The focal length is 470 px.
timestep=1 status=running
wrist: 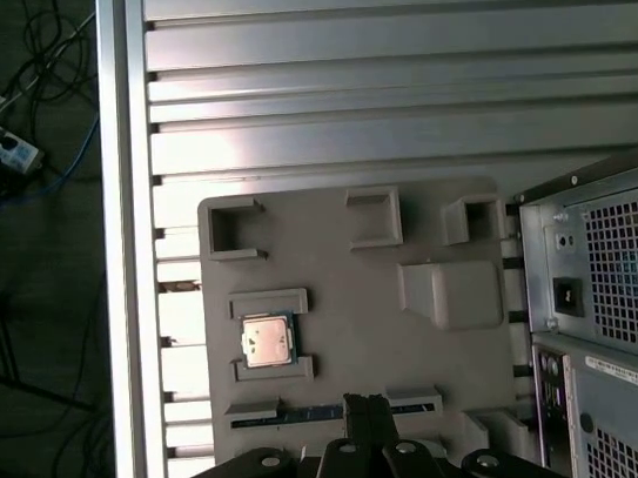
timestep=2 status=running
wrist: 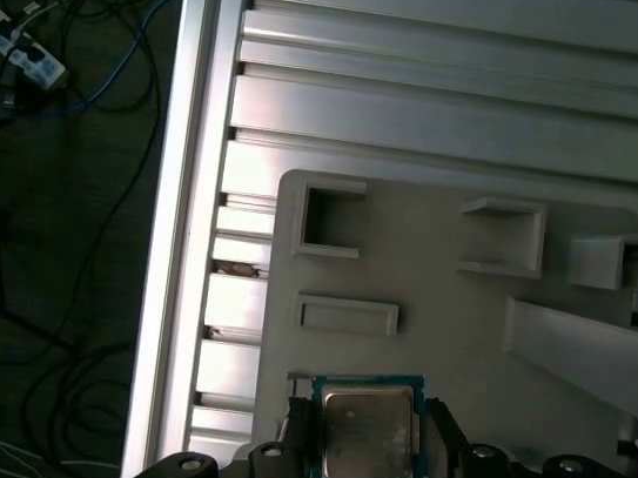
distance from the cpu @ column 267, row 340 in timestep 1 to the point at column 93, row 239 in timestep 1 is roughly 103.7cm
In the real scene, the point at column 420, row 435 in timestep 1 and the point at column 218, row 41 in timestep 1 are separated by 32.8cm, point to point.
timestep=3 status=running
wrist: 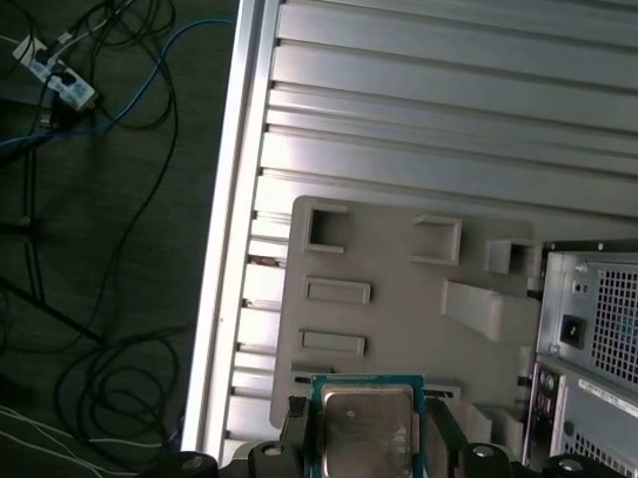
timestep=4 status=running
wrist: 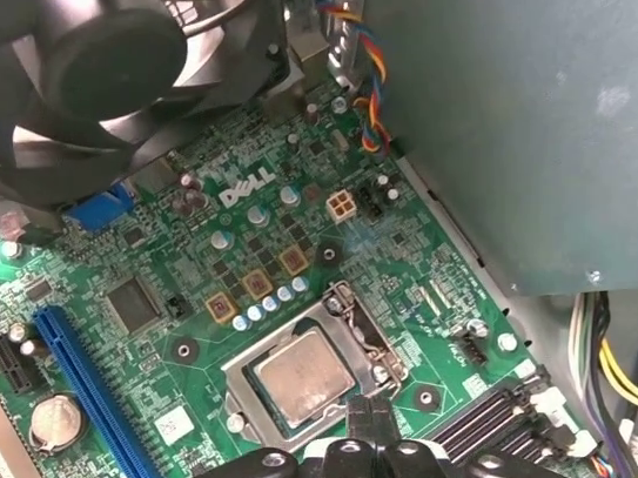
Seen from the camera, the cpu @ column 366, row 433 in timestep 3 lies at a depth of 15.1cm.
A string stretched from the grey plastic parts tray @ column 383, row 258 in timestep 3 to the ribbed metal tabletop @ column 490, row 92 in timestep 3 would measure 18.4cm.
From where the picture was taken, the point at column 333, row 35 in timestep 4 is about 21.1cm away.
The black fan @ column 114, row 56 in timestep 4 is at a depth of 11.0cm.
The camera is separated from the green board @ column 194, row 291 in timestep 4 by 20.6cm.
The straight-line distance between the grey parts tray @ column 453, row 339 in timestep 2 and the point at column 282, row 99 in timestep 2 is 17.6cm.
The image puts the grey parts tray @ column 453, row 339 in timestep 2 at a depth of 27.0cm.
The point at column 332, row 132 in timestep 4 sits 21.5cm from the camera.
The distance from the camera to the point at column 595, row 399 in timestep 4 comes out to 19.2cm.
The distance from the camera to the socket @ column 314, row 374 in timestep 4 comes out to 19.6cm.
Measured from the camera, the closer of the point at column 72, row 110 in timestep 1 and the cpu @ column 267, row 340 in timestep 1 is the cpu @ column 267, row 340 in timestep 1.
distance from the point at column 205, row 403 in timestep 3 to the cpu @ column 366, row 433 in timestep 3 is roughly 30.5cm
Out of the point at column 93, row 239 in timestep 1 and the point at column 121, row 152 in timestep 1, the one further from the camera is the point at column 93, row 239 in timestep 1.
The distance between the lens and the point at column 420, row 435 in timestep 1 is 32.8cm.
